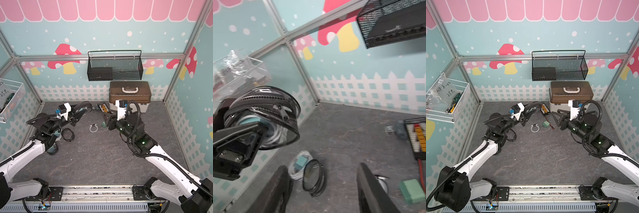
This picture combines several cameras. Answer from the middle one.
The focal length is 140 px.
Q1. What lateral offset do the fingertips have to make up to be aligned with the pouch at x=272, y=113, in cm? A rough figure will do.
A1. left by 5

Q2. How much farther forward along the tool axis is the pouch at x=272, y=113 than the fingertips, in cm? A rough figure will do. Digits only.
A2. 7

